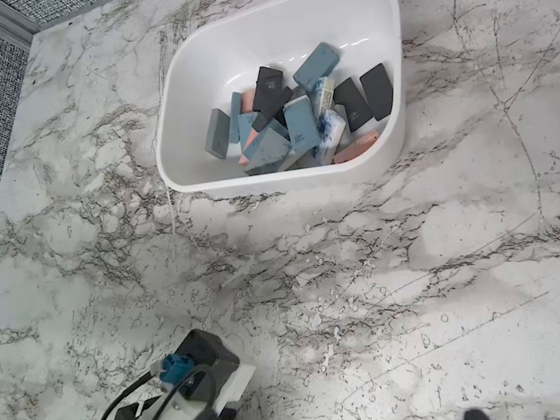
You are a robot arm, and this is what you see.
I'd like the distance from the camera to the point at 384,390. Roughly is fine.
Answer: 28 centimeters
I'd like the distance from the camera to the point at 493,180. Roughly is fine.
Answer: 27 centimeters
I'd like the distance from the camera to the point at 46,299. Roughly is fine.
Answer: 55 centimeters
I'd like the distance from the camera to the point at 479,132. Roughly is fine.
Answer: 29 centimeters
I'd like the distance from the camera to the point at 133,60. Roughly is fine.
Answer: 58 centimeters
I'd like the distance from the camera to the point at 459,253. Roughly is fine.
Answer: 27 centimeters
